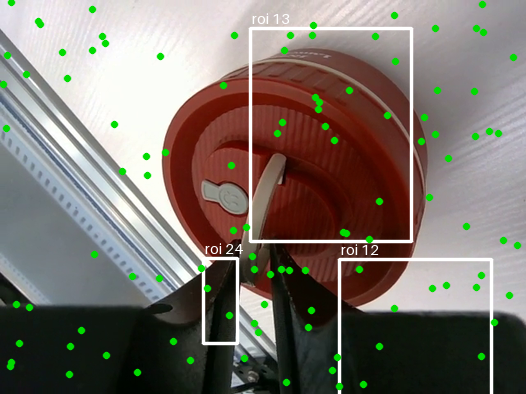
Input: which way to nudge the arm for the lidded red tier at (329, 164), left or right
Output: Right
